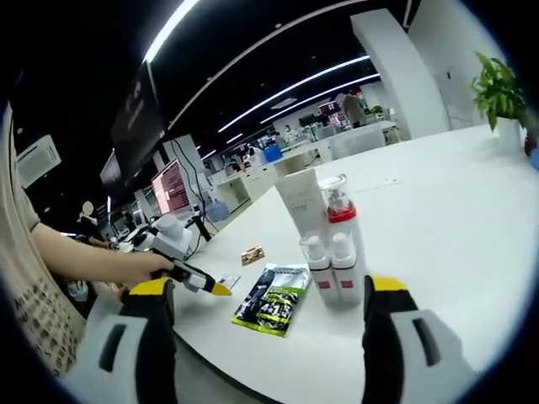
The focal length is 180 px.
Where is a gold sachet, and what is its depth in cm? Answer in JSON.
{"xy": [253, 255], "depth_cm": 45.1}
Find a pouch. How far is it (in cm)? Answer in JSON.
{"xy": [273, 310], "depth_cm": 24.6}
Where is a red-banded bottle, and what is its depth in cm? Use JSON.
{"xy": [341, 219], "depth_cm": 19.8}
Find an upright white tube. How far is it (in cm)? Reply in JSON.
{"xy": [301, 202], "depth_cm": 23.1}
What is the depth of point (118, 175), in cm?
107.1
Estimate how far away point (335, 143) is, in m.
1.19
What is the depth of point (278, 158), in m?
3.00
